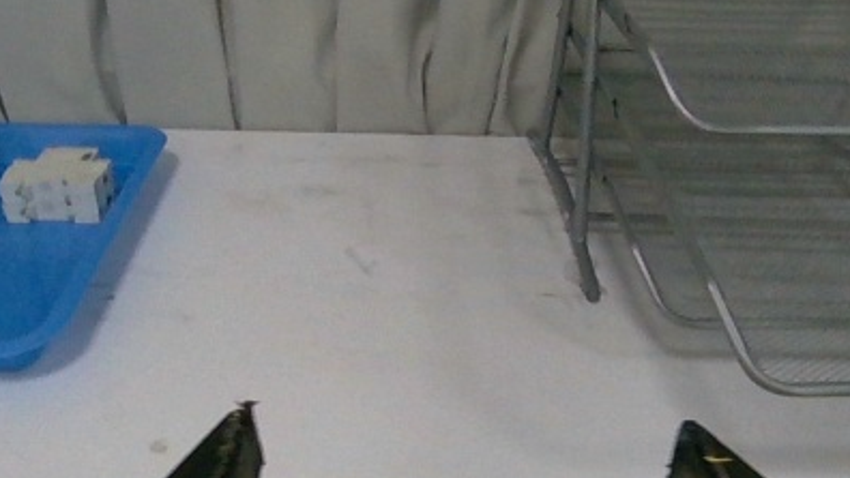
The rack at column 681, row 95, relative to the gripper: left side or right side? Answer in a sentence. Aligning the TCP with the rack at column 681, row 95 requires a shift to the right.
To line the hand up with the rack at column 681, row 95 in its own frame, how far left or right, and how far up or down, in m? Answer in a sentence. To center the rack at column 681, row 95 on the tool axis, the gripper moves 0.156 m to the right and 0.094 m down.
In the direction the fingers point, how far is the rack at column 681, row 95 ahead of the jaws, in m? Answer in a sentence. The forward distance from the fingertips along the gripper's pointing direction to the rack at column 681, row 95 is 0.354 m.
